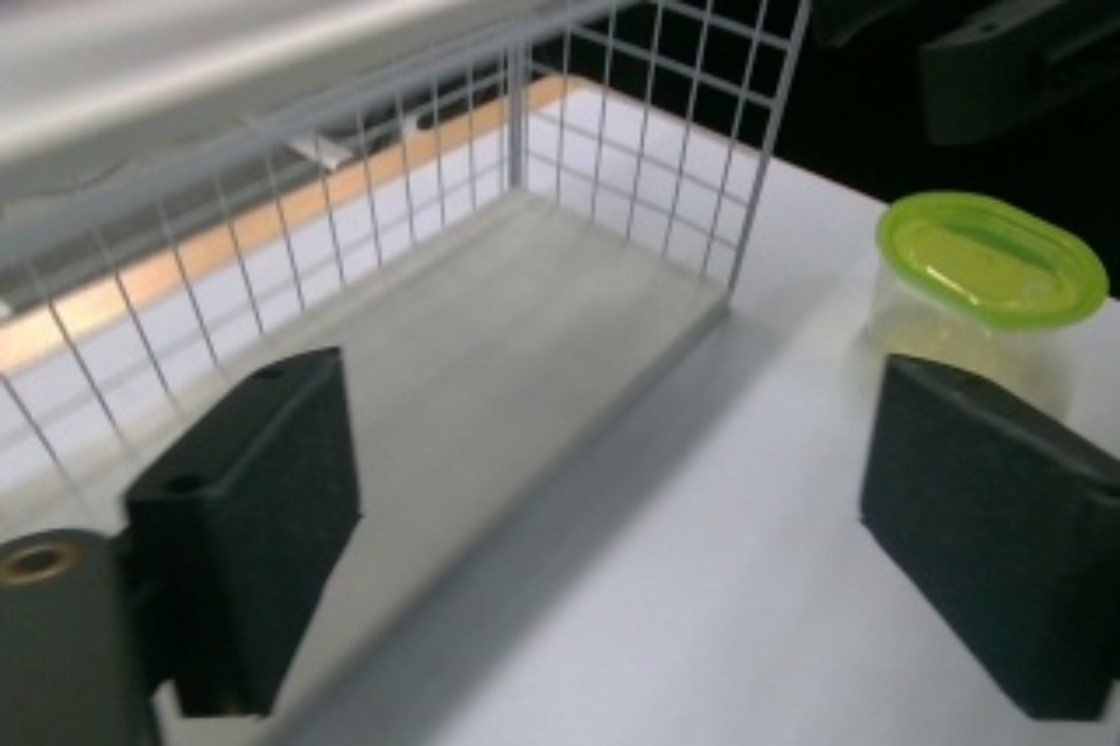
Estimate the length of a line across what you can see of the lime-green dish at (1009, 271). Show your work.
Actual size: about 10.2 cm
Opposite edges: (890, 210), (1090, 310)
Size in pixels = sqrt((1090 - 890)^2 + (310 - 210)^2) = 224 px
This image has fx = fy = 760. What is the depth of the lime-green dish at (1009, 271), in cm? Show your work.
Depth = focal length * actual size / size in pixels = 760 * 10.2 / 224 = 34.6 cm
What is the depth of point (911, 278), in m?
0.35
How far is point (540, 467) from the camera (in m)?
0.32
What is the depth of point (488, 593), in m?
0.29
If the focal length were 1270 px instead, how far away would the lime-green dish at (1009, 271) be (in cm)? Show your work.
Depth = focal length * actual size / size in pixels = 1270 * 10.2 / 224 = 57.8 cm
